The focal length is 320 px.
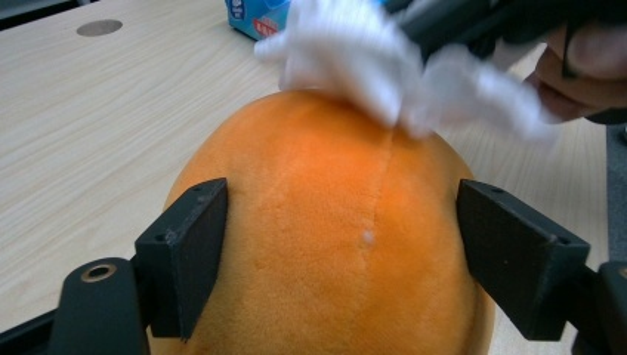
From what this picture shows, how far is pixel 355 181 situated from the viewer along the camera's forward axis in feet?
0.274

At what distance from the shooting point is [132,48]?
34.5 cm

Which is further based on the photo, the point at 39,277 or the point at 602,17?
the point at 39,277

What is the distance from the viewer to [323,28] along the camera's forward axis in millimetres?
83

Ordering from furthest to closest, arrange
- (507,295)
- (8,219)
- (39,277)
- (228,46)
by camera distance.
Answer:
1. (228,46)
2. (8,219)
3. (39,277)
4. (507,295)

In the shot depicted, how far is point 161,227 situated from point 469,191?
0.253 ft

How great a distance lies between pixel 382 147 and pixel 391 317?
0.142ft

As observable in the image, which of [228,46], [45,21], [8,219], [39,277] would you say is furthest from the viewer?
[45,21]

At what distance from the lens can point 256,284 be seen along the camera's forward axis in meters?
0.079

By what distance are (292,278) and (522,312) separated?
5.2 cm

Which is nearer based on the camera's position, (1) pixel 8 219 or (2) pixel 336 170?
(2) pixel 336 170

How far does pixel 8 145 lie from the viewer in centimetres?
23.6

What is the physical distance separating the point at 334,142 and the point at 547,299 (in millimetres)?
59

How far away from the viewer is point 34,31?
0.371 m

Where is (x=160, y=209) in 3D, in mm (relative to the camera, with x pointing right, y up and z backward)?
(-94, -19, -197)

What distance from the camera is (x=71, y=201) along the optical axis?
20.1cm

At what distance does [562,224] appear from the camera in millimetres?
192

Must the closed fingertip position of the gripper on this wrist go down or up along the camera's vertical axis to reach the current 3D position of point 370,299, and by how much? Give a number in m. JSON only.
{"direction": "down", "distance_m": 0.021}

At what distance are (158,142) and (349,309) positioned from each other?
215 mm

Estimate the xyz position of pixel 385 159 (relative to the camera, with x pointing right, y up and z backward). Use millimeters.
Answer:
(19, 5, -87)

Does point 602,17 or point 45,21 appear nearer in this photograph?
point 602,17

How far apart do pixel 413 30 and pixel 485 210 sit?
0.171ft

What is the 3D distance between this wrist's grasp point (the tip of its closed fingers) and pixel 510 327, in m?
0.113

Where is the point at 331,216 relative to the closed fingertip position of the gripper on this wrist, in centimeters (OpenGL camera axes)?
(-0.5, -0.2, 3.3)

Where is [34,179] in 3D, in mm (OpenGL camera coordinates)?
(-187, -1, -214)

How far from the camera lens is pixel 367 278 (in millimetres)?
77

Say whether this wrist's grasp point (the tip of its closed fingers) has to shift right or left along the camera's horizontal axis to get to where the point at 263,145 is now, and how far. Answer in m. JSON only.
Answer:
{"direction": "left", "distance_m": 0.024}
